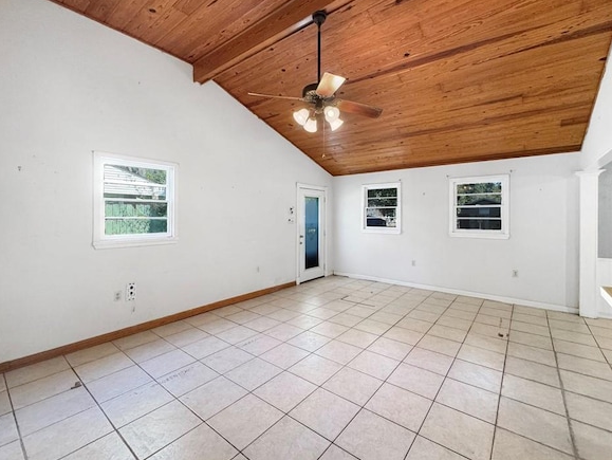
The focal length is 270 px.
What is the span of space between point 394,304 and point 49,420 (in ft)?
13.6

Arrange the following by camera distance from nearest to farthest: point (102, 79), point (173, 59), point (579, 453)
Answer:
point (579, 453) < point (102, 79) < point (173, 59)

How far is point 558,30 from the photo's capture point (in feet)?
7.78

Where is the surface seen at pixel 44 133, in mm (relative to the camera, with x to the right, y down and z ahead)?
(-2615, -974, 2848)

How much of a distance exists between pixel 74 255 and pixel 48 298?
471mm

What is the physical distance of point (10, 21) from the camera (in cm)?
264

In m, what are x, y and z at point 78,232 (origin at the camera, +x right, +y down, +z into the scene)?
(-2.45, 0.02, 3.08)

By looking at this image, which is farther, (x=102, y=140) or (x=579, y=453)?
(x=102, y=140)

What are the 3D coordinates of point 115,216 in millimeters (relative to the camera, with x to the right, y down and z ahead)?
(-2278, -174, 3399)

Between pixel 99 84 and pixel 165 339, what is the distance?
3.03 m

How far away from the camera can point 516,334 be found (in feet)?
10.8

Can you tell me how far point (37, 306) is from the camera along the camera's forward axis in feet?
9.41

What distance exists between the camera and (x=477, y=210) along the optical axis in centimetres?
483

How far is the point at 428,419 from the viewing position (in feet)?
6.50

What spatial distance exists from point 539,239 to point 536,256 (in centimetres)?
27

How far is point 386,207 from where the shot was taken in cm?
593

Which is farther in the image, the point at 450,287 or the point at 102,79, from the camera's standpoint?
the point at 450,287

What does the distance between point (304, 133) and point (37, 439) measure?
478 cm

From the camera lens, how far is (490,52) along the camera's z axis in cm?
270

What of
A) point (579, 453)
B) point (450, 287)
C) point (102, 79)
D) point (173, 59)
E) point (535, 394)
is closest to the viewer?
point (579, 453)

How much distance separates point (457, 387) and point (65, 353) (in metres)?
3.89

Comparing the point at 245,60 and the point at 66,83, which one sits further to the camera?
the point at 245,60

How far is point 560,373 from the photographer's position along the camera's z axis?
247 centimetres
